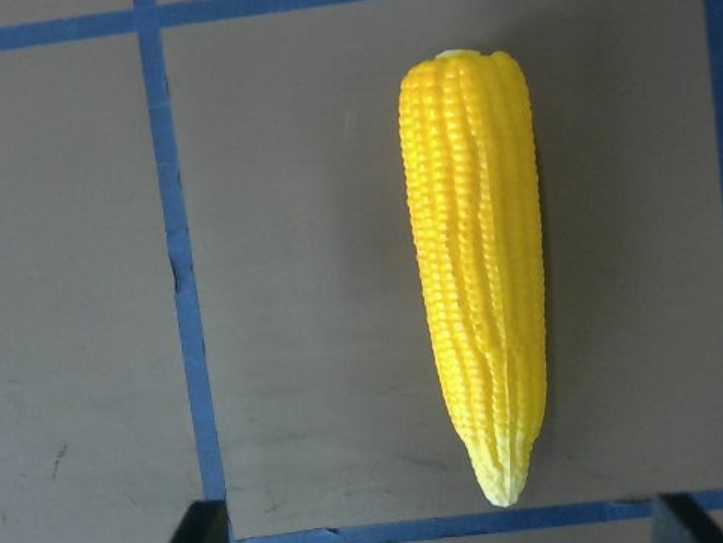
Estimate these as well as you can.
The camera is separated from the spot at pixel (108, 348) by 32 centimeters.
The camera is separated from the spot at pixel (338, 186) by 30 centimeters.
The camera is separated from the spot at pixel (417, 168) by 27 centimeters.
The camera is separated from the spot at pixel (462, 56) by 26 centimeters.
